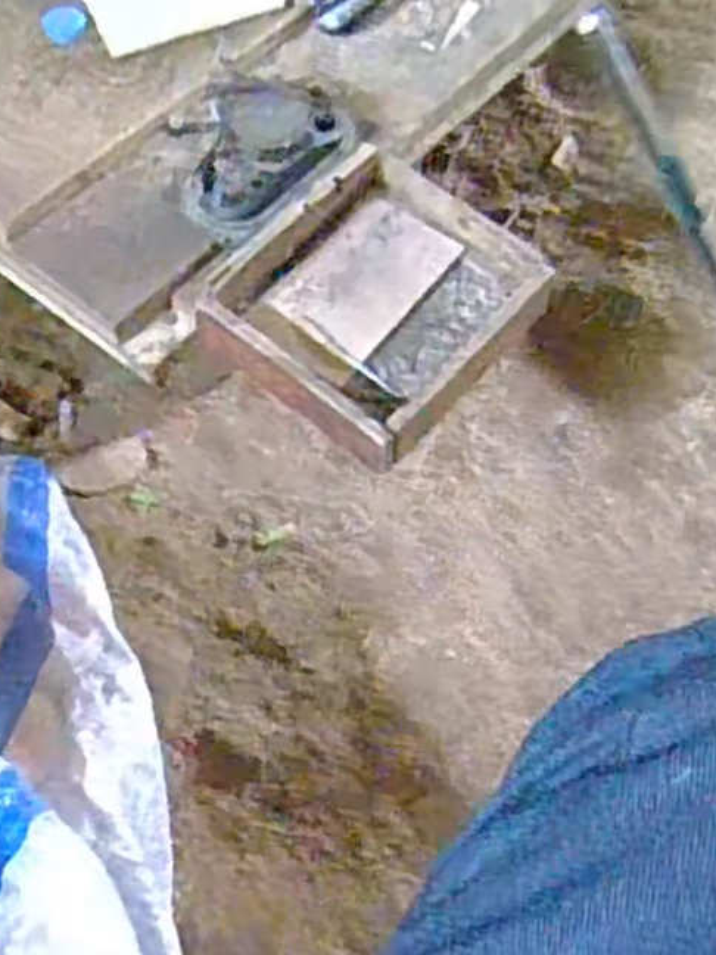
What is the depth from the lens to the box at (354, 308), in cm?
62.0
